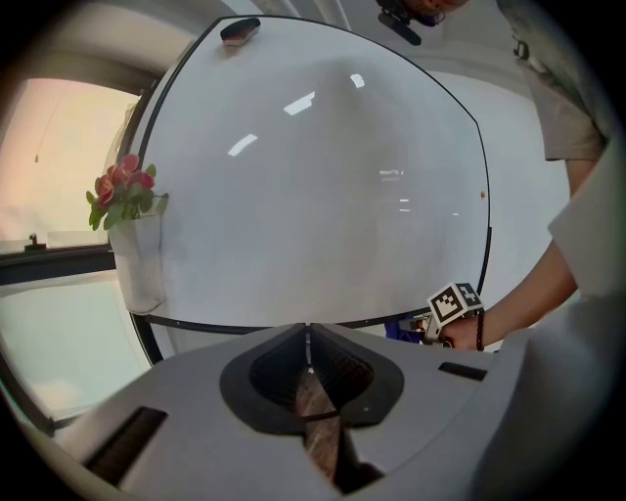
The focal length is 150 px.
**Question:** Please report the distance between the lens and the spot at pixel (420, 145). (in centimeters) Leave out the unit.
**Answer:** 28.0

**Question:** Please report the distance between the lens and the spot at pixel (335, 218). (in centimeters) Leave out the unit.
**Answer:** 25.4

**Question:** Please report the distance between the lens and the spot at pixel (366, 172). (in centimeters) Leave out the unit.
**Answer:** 25.5

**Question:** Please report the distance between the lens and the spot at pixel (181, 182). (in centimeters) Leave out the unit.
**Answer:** 18.4

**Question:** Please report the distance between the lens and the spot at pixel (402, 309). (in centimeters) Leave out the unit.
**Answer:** 33.3

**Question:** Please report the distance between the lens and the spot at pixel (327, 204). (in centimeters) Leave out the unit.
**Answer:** 24.6

